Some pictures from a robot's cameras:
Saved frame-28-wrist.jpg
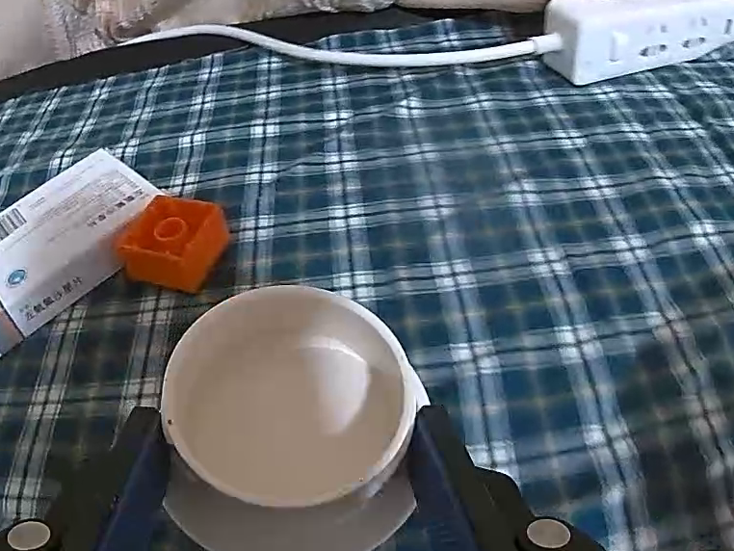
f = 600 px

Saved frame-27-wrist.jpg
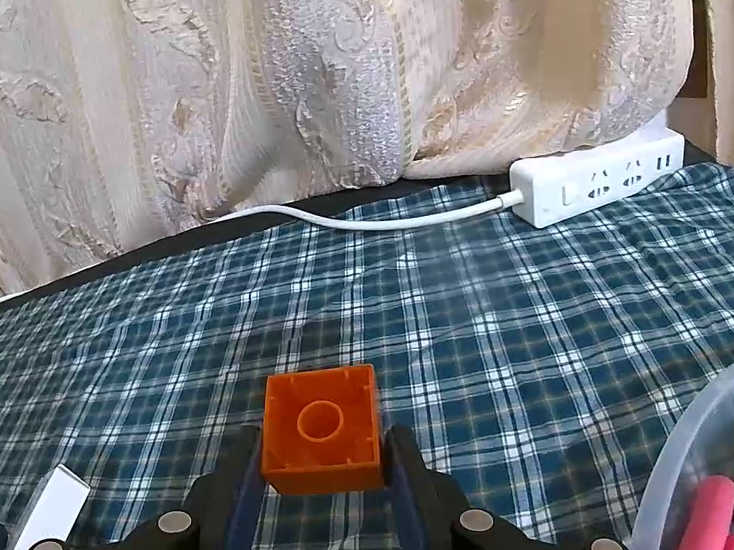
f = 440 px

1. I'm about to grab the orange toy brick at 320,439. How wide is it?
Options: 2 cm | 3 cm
3 cm
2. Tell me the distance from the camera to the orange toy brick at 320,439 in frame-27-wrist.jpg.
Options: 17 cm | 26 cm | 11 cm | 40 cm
11 cm
